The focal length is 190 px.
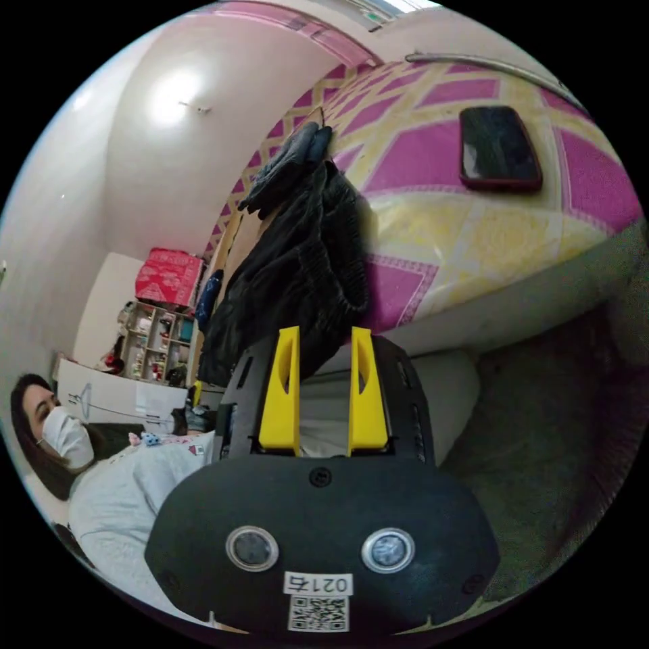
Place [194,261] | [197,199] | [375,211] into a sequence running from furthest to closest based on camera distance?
[194,261]
[197,199]
[375,211]

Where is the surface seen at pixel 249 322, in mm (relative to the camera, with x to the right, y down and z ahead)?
(-187, -20, 437)

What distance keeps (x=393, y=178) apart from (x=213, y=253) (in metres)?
3.594

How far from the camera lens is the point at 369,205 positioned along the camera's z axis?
255 mm

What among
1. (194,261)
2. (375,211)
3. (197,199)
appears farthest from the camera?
(194,261)

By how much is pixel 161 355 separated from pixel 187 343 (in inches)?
20.61

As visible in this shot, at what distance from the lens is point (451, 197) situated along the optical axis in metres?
0.155

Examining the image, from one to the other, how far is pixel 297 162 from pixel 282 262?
324 mm

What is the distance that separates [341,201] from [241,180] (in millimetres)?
2467

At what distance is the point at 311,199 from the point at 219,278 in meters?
1.027

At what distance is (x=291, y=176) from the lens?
1.463 ft

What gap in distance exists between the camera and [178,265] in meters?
2.661

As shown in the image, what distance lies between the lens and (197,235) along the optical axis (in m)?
2.515

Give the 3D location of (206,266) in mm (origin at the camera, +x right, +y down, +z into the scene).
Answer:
(-2248, -1199, 3035)

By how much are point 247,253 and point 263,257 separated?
1.085 ft

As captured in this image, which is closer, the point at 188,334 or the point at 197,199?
the point at 197,199

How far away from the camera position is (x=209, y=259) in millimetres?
3015

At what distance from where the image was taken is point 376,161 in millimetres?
262

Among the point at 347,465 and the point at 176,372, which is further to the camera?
the point at 176,372

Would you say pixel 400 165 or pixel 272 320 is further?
pixel 272 320

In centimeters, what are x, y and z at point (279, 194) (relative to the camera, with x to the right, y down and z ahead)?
(-16.0, -45.8, 53.8)

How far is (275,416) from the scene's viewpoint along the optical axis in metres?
0.068

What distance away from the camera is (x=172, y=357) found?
105.08 inches
